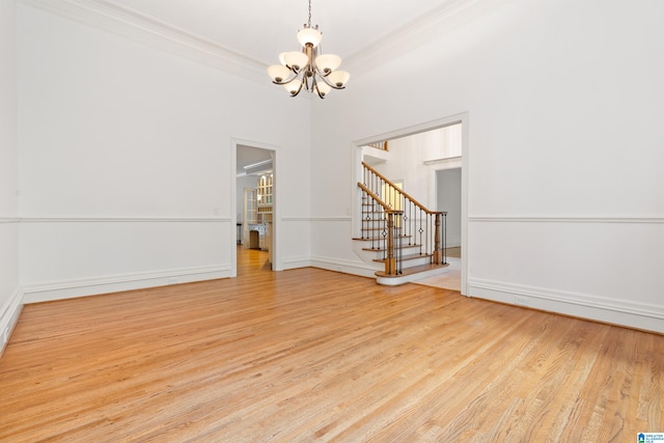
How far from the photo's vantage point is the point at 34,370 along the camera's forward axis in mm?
2012

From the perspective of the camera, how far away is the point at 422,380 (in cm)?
188

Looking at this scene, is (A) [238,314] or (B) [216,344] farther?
(A) [238,314]

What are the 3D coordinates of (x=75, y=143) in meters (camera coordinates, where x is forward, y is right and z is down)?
(3.88, -3.35, -1.01)

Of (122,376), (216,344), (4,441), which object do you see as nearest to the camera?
(4,441)

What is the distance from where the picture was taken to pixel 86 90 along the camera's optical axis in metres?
3.94

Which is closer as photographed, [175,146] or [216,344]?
[216,344]

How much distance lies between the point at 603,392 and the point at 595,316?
5.28ft

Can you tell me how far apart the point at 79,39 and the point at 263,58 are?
8.40 ft

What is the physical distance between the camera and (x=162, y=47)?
4543 mm

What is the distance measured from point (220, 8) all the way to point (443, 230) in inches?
209

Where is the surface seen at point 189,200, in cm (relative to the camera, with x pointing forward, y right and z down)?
(485, -233, -34)

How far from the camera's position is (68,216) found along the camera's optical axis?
12.6ft

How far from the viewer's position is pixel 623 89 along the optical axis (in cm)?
283

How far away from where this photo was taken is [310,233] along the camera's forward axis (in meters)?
6.48

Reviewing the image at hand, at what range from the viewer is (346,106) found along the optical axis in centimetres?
572

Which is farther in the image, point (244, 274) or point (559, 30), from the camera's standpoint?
point (244, 274)

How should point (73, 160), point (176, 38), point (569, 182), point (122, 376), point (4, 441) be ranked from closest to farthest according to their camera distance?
point (4, 441), point (122, 376), point (569, 182), point (73, 160), point (176, 38)

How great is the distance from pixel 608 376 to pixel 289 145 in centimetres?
558

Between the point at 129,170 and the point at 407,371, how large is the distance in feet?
14.7

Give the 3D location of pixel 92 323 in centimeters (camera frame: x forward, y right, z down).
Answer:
(296, -238, 101)

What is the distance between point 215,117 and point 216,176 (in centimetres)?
101

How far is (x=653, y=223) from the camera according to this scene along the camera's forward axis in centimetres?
271
